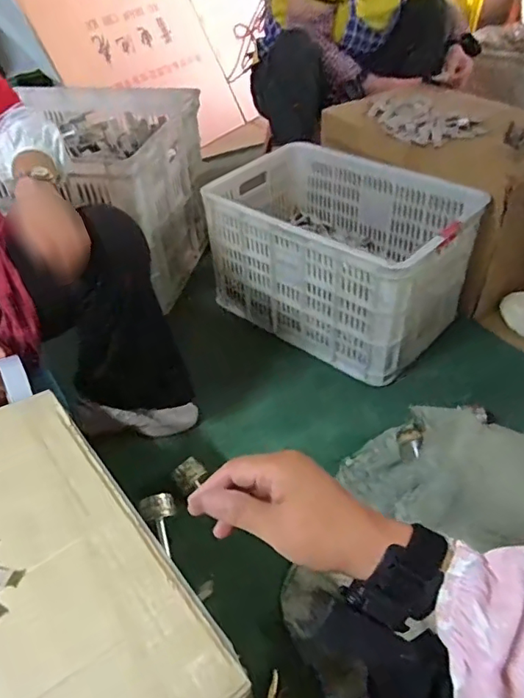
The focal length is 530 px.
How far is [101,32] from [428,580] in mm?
2067

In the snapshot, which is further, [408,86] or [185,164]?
[408,86]

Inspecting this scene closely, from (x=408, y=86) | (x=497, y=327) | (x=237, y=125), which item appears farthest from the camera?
(x=237, y=125)

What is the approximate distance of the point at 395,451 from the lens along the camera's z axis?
1.002 m

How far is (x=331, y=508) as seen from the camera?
0.325 meters

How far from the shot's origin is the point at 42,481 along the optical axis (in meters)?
0.648

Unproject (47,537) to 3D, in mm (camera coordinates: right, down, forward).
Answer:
(-246, 216, 585)

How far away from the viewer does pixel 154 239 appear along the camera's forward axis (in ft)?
4.151

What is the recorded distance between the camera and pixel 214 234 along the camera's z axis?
1236 millimetres

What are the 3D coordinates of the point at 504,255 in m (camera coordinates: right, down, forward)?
(0.530, -0.203, 1.198)

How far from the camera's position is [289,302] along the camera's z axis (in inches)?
47.39

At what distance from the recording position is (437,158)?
4.136ft

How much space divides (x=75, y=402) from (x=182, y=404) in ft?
0.681

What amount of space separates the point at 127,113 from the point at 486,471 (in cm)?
122.8

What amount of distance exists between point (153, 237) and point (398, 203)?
0.575m

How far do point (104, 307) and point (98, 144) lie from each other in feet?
2.075

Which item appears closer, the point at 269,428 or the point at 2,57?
the point at 269,428

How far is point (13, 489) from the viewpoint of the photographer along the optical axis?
0.639 meters

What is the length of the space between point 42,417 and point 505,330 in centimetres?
102.7

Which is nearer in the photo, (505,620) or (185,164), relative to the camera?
(505,620)

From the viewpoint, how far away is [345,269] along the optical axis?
40.76 inches

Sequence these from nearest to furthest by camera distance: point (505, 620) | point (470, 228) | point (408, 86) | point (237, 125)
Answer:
point (505, 620)
point (470, 228)
point (408, 86)
point (237, 125)

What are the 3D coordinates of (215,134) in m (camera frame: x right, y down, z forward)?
(-0.210, -0.954, 2.449)
